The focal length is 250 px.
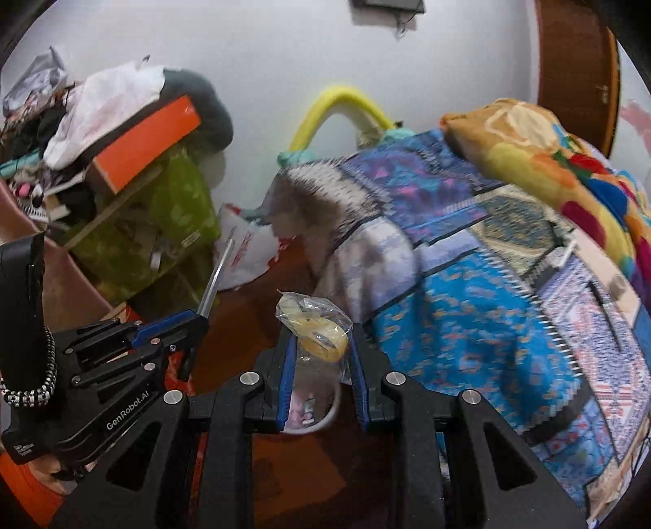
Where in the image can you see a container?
(326, 415)

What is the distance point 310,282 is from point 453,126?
71.4cm

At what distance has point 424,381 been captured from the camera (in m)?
0.267

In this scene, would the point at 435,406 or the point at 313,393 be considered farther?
the point at 313,393

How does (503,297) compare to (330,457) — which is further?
(330,457)

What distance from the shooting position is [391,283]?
315mm

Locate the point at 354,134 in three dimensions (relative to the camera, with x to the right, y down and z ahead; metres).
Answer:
(0.181, -0.672, 1.110)

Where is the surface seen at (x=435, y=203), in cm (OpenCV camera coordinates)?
(18.8, -10.6, 36.2)

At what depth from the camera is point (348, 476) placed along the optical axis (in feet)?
1.569

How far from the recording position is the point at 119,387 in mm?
85

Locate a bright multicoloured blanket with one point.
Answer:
(541, 163)

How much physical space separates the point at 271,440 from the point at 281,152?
1.006 m

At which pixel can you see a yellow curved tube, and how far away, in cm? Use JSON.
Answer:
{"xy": [341, 93], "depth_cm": 90.1}

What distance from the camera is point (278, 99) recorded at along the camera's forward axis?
853 millimetres

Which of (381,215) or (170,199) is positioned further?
(170,199)

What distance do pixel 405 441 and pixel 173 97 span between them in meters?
0.717

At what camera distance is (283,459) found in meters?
0.535

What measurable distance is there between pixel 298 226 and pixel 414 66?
4.011ft

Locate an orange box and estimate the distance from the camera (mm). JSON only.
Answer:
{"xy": [147, 143], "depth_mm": 373}

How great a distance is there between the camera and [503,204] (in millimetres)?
360

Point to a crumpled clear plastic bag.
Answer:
[315,326]

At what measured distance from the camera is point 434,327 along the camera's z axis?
272 mm

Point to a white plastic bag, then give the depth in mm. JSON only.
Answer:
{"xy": [248, 252], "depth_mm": 902}
